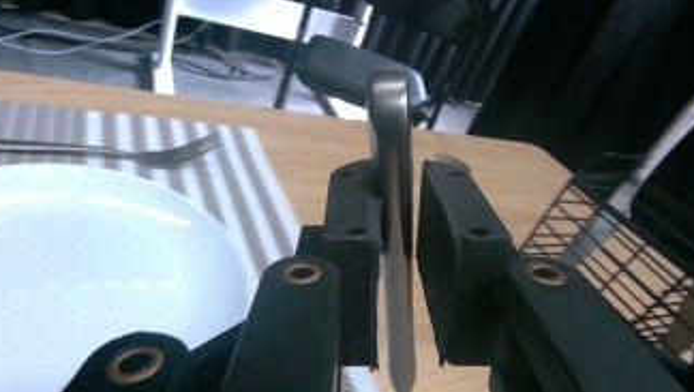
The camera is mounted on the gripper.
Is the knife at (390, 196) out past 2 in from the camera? Yes
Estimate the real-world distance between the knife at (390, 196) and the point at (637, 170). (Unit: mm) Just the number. 344
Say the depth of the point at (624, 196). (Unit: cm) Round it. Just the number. 35
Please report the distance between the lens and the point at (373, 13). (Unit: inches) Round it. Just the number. 82
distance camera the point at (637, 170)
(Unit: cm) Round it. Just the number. 36
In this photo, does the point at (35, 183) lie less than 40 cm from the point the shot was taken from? Yes
